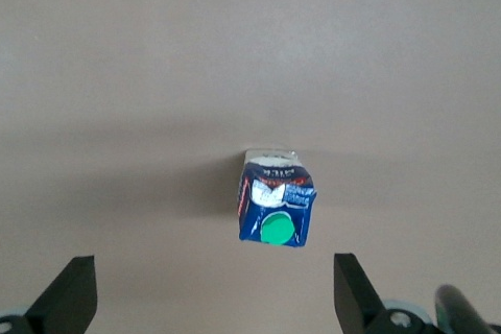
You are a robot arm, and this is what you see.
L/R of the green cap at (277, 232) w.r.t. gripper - Right
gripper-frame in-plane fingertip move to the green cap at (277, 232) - 5 cm to the right; 8 cm down
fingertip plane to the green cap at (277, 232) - 23 cm
